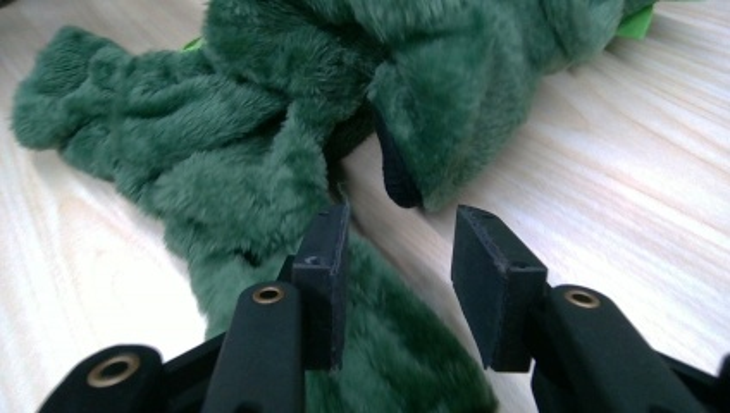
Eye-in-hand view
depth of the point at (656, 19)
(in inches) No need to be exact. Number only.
6
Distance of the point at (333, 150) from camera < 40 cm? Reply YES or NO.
YES
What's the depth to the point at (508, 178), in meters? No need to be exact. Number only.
0.14
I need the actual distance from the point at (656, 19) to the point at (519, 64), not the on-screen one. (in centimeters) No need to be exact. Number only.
10
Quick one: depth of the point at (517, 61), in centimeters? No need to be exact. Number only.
12
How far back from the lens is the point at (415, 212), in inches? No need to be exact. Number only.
5
